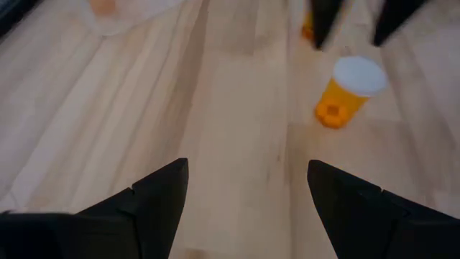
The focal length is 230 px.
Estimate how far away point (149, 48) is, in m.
0.317
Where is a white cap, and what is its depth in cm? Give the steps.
Position in the image: (360, 75)
Opposite edges: (336, 63), (384, 87)
Apparent size = √((384 - 336)² + (87 - 63)²) = 54 px
Real size ≈ 4.8 cm
Distance from the camera = focal length · real size / apparent size = 230 · 4.8 / 54 = 20.4 cm
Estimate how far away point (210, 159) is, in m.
0.235
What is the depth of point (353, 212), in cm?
7.4
